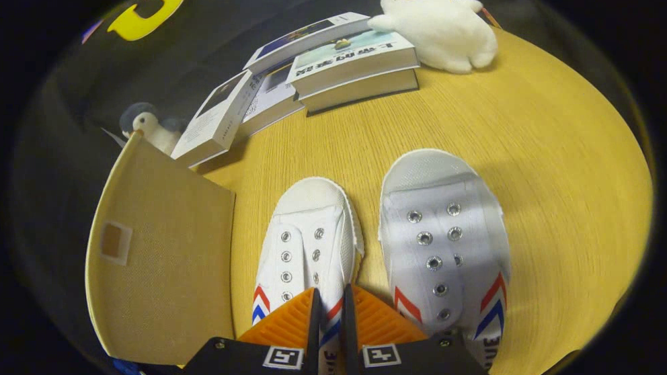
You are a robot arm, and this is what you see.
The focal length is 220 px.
Where along the depth axis is the spot at (x=273, y=87), counting from the camera (m)? A rough figure will do. Answer in a sentence.
From where the picture was taken, the spot at (x=273, y=87) is about 0.37 m away.
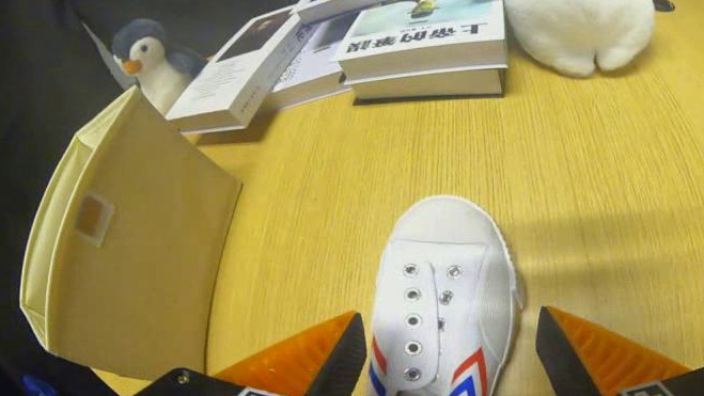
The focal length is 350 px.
Where along the depth axis is the white canvas shoe at (x=438, y=344), counting from the camera (m)? A rough figure will do. Answer in a sentence.
From where the picture was taken, the white canvas shoe at (x=438, y=344) is about 0.17 m away.
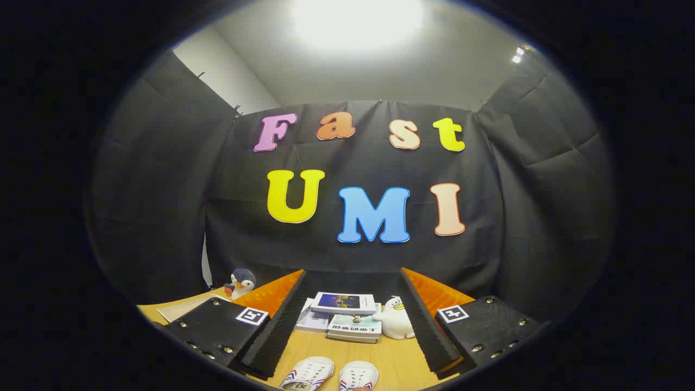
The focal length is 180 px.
Where along the depth axis is the white plush toy at (x=395, y=319), counting from the camera (m)? A rough figure will do. Answer in a sentence.
From where the picture was taken, the white plush toy at (x=395, y=319) is about 0.43 m away.
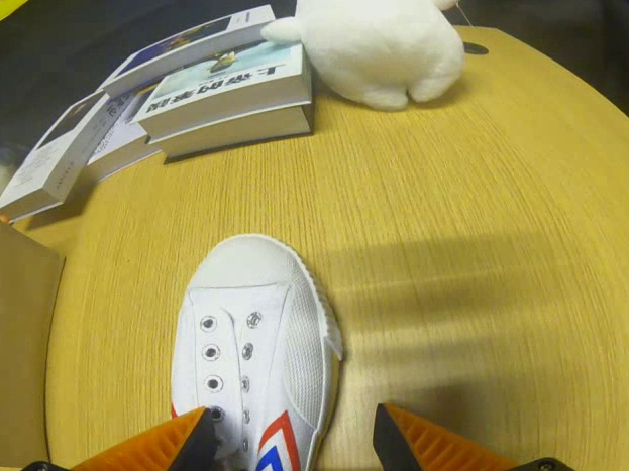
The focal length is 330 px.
Where along the depth axis is the table at (x=526, y=244), counting from the camera (m)? A rough figure will do. Answer in a sentence.
From where the picture was taken, the table at (x=526, y=244) is about 0.19 m away.
